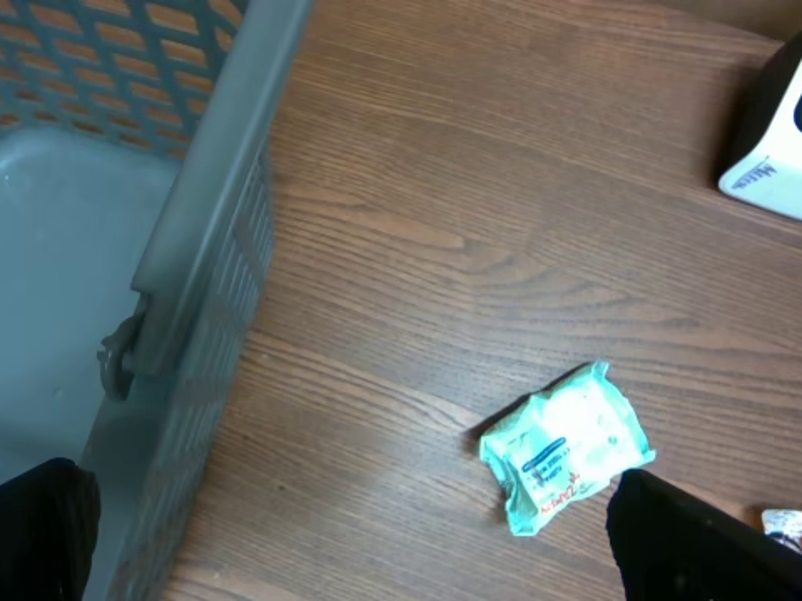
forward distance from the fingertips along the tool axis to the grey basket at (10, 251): 296 millimeters.
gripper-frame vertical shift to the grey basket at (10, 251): Down 66 millimeters.
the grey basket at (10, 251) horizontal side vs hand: Left.
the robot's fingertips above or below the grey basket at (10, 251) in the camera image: Below.
